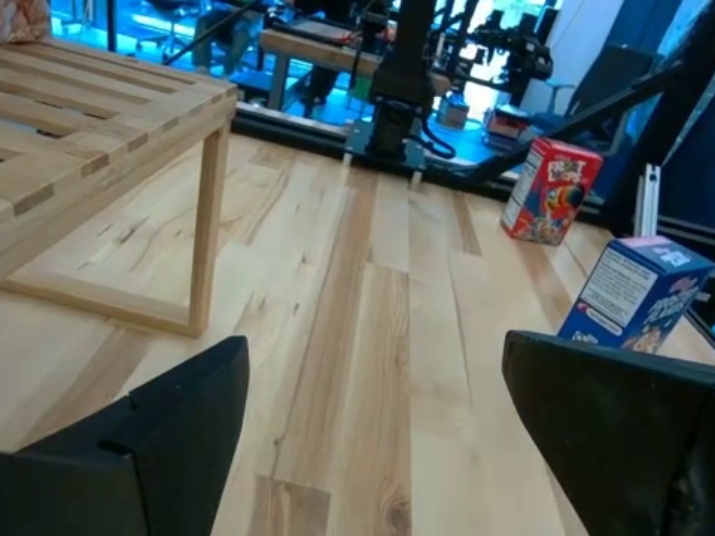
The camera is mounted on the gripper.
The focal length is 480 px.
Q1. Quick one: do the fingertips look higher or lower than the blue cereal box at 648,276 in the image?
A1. lower

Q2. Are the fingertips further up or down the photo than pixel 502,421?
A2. up

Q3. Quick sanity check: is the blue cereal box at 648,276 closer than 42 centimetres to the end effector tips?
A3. yep

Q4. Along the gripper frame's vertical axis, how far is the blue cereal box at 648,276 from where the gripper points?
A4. down: 5.3 centimetres

